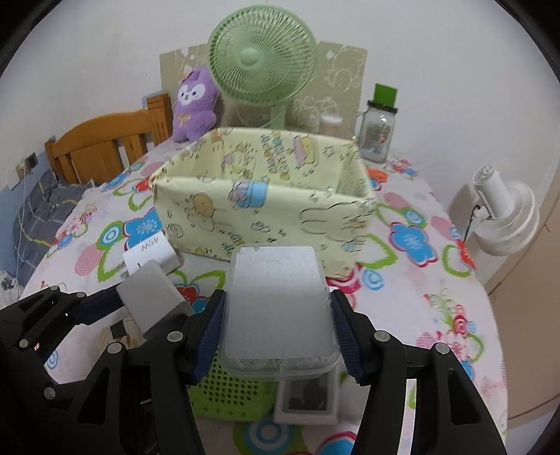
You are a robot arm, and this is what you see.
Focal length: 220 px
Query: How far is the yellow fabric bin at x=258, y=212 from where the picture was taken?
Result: Roughly 16.7 centimetres from the viewpoint.
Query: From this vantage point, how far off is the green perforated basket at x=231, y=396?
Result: 13.0 centimetres from the camera.
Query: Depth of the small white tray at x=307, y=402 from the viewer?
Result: It's 11.8 centimetres away.
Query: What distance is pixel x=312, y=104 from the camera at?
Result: About 50.1 centimetres.
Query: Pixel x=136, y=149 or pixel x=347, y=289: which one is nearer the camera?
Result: That's pixel x=347, y=289.
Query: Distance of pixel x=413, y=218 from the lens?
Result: Pixel x=413, y=218 sits about 30.0 centimetres away.
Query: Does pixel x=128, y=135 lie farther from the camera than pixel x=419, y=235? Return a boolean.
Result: True
